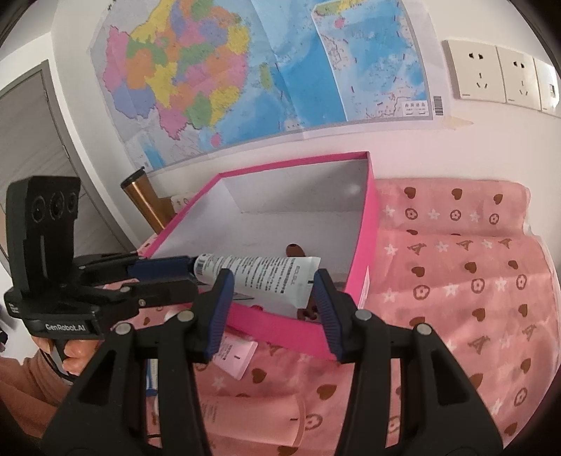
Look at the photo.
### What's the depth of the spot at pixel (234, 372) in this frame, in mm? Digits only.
199

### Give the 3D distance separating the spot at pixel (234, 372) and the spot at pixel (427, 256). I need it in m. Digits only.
0.279

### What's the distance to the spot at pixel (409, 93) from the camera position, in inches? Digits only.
8.2

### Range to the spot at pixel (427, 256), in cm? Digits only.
22.8

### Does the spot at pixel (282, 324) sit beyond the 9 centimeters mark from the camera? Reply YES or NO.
YES

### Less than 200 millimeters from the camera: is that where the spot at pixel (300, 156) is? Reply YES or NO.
NO

